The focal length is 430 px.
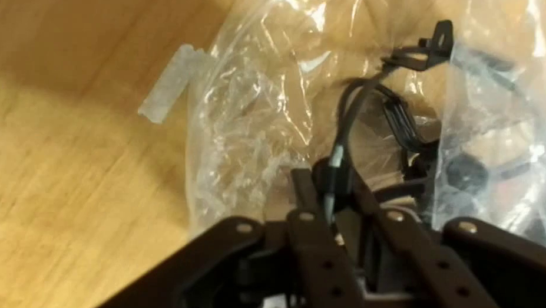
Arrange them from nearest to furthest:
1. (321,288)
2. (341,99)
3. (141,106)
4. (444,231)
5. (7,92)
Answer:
(321,288) → (444,231) → (7,92) → (141,106) → (341,99)

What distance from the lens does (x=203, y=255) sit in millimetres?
105

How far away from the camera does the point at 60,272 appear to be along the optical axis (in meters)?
0.23

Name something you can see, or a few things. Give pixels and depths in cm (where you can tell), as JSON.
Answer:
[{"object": "plastic bag", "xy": [252, 107], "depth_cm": 22.7}, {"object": "black cable", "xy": [370, 83]}]

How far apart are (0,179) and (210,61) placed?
0.11 meters

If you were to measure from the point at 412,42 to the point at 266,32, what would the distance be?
82mm

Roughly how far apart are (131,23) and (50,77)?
0.04 metres

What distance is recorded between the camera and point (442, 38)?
0.757ft

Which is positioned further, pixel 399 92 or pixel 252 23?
pixel 399 92

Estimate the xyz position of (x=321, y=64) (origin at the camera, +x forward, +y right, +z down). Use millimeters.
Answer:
(232, 26, -47)

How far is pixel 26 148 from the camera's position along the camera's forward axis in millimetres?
194

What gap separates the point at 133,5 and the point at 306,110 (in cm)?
10.0

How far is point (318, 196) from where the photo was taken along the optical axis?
0.482 feet

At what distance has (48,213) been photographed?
8.38 inches

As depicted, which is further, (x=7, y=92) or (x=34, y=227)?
(x=34, y=227)

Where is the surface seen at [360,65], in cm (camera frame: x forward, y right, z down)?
(23.9, 4.7, -4.8)

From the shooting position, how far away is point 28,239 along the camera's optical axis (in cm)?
21.5

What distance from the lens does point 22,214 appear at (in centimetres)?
20.7
